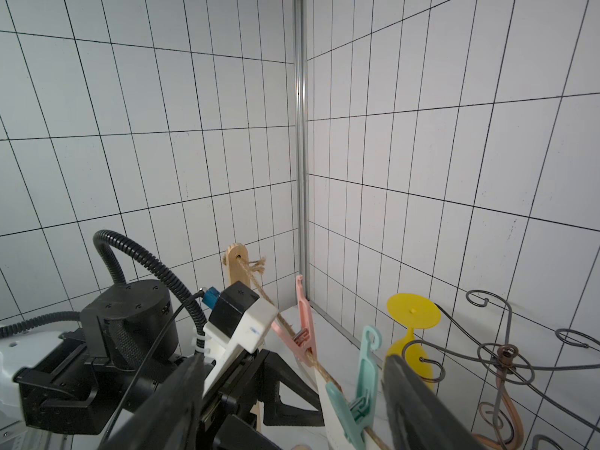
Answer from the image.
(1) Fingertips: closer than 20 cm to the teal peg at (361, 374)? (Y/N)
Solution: Y.
